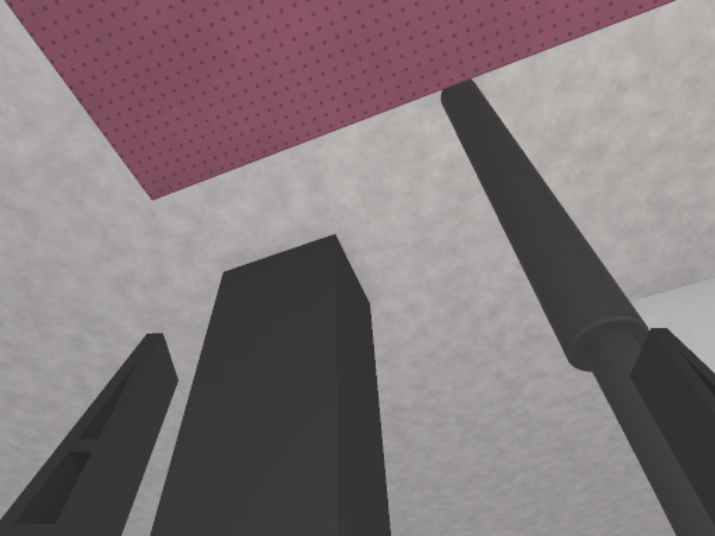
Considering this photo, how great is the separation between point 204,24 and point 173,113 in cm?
7.3

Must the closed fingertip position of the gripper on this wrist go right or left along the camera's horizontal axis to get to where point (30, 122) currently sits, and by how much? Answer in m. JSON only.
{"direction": "left", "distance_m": 0.795}

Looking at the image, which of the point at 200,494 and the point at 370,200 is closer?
the point at 200,494

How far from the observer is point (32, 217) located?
1.348 meters

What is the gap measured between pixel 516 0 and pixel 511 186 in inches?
17.27

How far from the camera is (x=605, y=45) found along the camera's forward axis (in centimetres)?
113.4

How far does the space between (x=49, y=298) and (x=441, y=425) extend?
148.4 cm

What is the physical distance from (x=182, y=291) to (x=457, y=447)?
1.331 m

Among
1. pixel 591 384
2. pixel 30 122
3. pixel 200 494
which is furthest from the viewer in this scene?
pixel 591 384

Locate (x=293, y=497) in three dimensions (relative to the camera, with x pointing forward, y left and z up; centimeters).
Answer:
(84.0, 10.7, -38.9)

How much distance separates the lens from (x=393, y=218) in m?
1.398

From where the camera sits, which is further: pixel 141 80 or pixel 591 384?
pixel 591 384

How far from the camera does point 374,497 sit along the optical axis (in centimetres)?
100.1

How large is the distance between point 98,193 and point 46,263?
31.4 cm

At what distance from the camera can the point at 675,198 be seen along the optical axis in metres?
1.396

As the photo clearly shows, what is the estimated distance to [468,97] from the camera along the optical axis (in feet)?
3.476

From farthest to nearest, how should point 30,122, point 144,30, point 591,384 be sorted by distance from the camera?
point 591,384, point 30,122, point 144,30

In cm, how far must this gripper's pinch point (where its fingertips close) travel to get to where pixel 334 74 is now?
31.1

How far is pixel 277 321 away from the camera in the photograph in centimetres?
121.2

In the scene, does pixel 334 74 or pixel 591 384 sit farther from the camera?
pixel 591 384

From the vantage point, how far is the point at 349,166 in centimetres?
129.4

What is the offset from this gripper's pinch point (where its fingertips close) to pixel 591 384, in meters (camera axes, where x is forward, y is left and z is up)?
(1.780, -0.882, -0.425)

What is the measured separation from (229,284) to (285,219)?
9.72 inches

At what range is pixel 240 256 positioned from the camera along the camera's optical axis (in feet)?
4.779

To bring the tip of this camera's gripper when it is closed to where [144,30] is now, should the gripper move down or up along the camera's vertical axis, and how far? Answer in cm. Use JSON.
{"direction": "up", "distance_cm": 18.9}

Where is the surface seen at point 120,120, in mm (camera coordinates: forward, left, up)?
(391, 186, 116)

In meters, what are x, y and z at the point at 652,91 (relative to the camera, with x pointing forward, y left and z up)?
(1.204, -0.716, 0.429)
